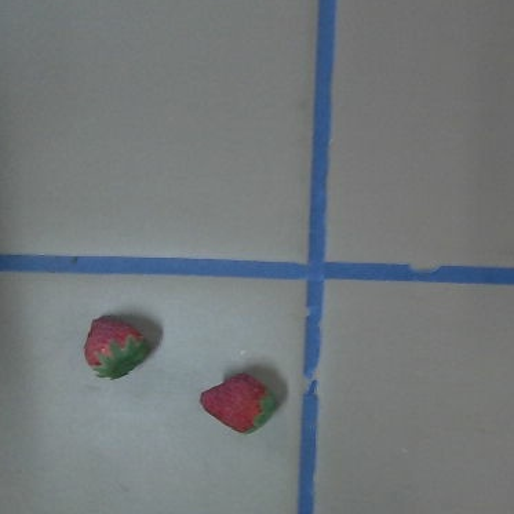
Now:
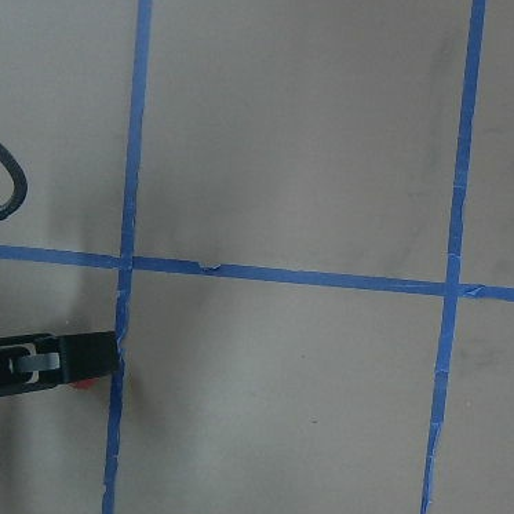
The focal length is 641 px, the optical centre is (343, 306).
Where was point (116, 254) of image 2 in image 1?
[303, 260]
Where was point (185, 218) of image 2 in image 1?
[391, 208]
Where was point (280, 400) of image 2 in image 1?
out of view
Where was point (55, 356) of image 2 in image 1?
moved
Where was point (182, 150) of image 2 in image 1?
[385, 119]
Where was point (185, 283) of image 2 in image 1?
[393, 293]
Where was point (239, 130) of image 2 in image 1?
[459, 87]
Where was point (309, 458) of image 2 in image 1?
out of view
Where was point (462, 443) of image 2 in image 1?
out of view
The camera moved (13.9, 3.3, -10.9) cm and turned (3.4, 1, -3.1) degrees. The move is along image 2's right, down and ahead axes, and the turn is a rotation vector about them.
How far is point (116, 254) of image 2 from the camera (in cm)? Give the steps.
Same point in image 1: (303, 260)
Lens distortion: small
Without the rotation = (303, 260) rotated by (-3.4, -1, 3.1) degrees = (293, 296)
Shift in x = 293 - 116 = 177 px
Pixels from centre = 293 - 343 = -50 px
Depth = (focal length * move right - pixels from centre * move ahead) / shift = (641 * 13.9 - (-50) * (-10.9)) / 177 = (8909.9 - 545) / 177 = 8364.9 / 177 = 47.3 cm
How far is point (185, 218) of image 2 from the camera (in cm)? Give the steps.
Same point in image 1: (391, 208)
Lens distortion: small
Without the rotation = (391, 208) rotated by (-3.4, -1, 3.1) degrees = (384, 249)
Shift in x = 384 - 185 = 199 px
Pixels from centre = 384 - 343 = 41 px
Depth = (focal length * move right - pixels from centre * move ahead) / shift = (641 * 13.9 - 41 * (-10.9)) / 199 = (8909.9 - (-446.9)) / 199 = 9356.8 / 199 = 47.0 cm
